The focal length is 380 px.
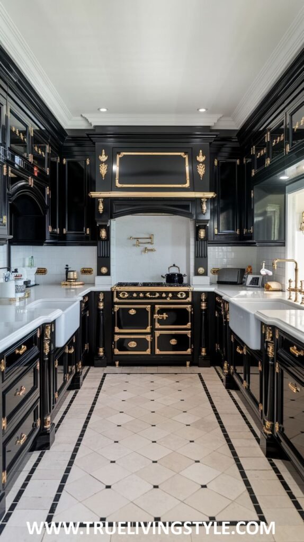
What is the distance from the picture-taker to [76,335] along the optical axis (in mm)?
3535

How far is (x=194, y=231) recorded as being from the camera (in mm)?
4531

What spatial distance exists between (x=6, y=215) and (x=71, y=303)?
0.96m

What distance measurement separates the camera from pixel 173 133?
429cm

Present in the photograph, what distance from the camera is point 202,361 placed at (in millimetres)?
4336

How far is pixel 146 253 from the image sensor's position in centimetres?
487

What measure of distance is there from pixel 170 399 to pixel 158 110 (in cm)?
293

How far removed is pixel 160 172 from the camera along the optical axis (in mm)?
4312

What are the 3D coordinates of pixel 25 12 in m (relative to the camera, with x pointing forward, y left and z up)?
(2.44, 0.81, 1.64)

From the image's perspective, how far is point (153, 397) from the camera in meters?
3.42

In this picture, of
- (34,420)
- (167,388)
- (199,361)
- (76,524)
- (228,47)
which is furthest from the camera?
(199,361)

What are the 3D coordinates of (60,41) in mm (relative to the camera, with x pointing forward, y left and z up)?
(2752, 655, 1651)

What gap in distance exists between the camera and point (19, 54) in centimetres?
284

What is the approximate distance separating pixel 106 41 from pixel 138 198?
5.74ft

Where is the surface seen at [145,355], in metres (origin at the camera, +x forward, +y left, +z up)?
(4.36, 0.07, -0.97)

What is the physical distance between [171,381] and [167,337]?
0.60 m

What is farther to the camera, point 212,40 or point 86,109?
point 86,109

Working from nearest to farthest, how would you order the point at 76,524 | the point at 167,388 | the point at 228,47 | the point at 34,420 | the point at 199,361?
1. the point at 76,524
2. the point at 34,420
3. the point at 228,47
4. the point at 167,388
5. the point at 199,361

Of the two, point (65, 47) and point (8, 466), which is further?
point (65, 47)

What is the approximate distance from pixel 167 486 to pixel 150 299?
2.37 m

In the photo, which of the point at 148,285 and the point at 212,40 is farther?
the point at 148,285

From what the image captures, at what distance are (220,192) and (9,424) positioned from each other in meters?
3.45

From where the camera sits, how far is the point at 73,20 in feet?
8.27
